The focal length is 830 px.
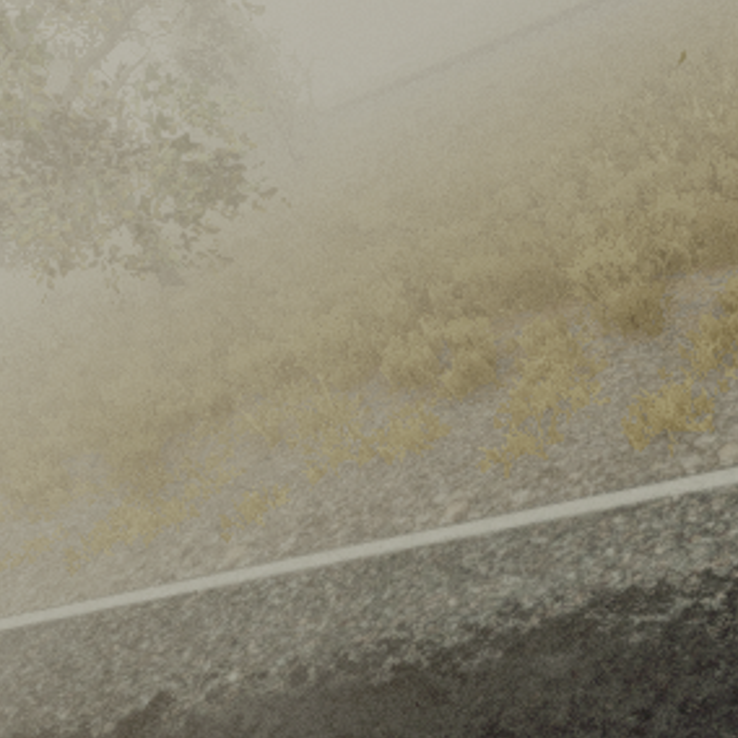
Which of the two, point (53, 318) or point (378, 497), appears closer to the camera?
point (378, 497)

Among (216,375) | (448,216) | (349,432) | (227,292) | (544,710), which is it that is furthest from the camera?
(227,292)

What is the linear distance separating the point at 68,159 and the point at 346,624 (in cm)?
880

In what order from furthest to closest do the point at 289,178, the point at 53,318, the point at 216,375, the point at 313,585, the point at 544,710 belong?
the point at 289,178 > the point at 53,318 > the point at 216,375 > the point at 313,585 > the point at 544,710

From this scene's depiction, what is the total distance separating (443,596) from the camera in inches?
198

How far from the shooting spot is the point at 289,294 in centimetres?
1321

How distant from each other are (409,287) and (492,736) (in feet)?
25.3

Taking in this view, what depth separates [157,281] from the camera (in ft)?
60.0

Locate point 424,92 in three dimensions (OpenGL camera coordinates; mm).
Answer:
(1945, 9331, -27325)

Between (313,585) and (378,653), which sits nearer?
(378,653)

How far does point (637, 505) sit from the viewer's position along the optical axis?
4.86 metres

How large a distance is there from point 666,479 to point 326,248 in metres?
9.88

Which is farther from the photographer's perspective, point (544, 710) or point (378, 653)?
point (378, 653)

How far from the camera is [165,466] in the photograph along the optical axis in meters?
9.61

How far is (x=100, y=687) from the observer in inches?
238

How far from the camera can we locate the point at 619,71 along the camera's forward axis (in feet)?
55.3

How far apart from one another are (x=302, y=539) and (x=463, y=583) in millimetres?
2015

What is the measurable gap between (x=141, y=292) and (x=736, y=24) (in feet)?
44.6

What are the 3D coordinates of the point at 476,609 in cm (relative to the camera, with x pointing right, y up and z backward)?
(64, -133, -477)

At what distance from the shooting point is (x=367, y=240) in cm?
1362

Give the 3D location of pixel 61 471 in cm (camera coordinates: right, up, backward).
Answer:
(-333, -109, -1035)

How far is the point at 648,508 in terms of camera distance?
15.7 feet

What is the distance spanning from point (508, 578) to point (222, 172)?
9.98 metres
